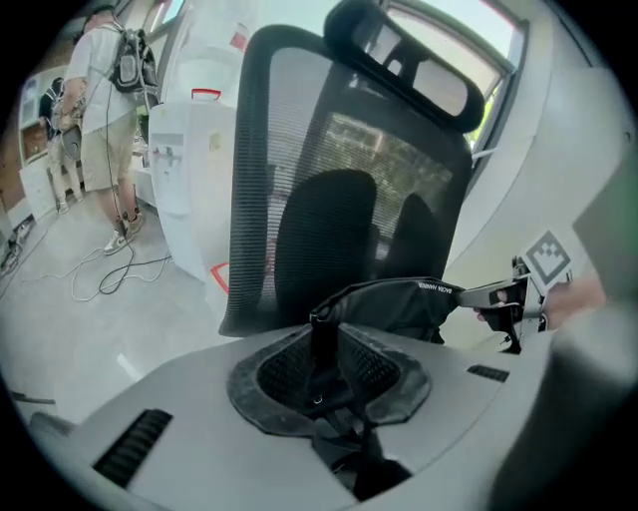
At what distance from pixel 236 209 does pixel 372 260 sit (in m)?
0.195

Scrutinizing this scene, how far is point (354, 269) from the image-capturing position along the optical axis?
0.217 metres

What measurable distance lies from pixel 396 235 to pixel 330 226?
0.384 ft

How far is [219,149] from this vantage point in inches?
17.21

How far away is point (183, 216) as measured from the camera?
0.472 meters

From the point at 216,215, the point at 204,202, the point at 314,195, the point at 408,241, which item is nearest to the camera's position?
the point at 314,195

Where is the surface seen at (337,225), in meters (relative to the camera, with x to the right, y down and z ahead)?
(0.021, -0.037, 0.192)

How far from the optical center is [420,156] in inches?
8.15

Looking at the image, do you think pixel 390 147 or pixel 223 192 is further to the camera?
pixel 223 192

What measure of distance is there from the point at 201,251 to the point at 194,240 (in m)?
0.069

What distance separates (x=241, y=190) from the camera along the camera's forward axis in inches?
5.50

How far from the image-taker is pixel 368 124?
17.0 centimetres

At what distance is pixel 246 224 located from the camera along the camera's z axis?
0.149 m

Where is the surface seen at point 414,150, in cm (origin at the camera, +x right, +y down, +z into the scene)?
(15.8, -17.6, 20.1)

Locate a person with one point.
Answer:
(105, 100)

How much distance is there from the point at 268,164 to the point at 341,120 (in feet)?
0.377

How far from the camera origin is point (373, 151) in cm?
18.3

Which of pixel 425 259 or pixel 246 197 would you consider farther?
pixel 425 259
